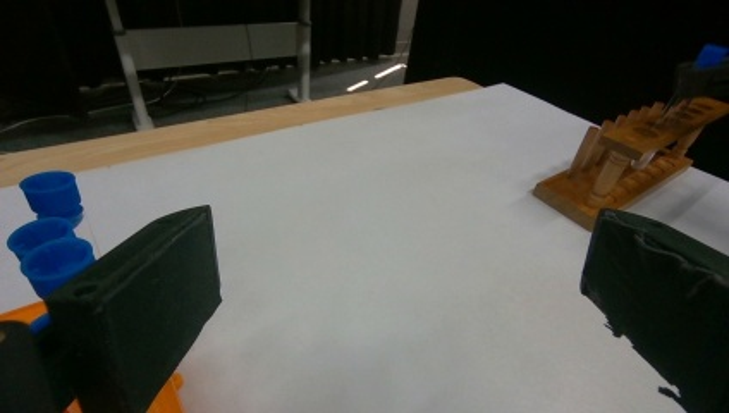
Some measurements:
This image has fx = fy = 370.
### In this picture, how far from the camera is the wooden rack at x=619, y=162 in centimeters? No need to be exact.
32cm

### Taking depth into account, what's the distance between the spot at x=410, y=21 and the wooden rack at x=619, y=162 in centimeters? No need to be exact.
269cm

### From where this photo was taken, how far away is the spot at x=269, y=114 in centimeters? No need to be exact.
50cm

### By how much does the camera's distance to the spot at x=410, y=21 exceed its distance to the spot at x=157, y=18 in centimeters? No need to be exact.
107cm

### What's the camera's distance to the spot at x=329, y=191 in centimeters? No need to be exact.
35cm

### Would the spot at x=61, y=129 be farther from the viewpoint than the spot at x=564, y=203?
Yep

### Quick one: depth of the spot at x=138, y=36 in centimeters? No need to be exact.
141cm

